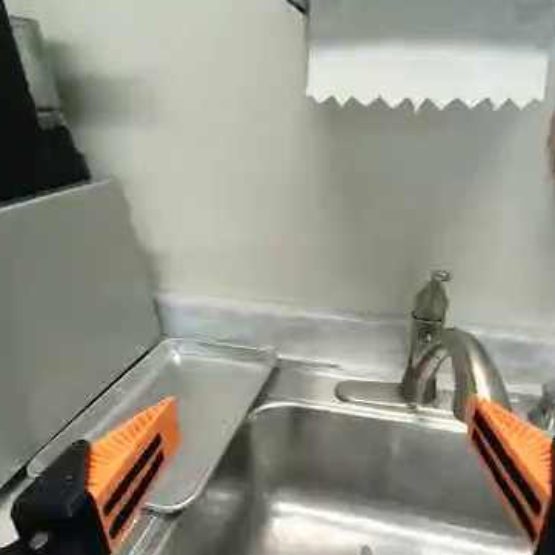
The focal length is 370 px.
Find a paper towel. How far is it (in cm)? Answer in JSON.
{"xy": [429, 29], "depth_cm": 29.3}
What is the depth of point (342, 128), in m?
0.517
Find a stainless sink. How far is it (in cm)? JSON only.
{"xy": [312, 478], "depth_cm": 63.6}
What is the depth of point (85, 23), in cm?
51.6
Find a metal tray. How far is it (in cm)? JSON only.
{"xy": [216, 385], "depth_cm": 62.2}
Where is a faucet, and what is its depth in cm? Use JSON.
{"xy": [429, 346], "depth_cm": 46.7}
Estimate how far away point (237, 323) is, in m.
0.691
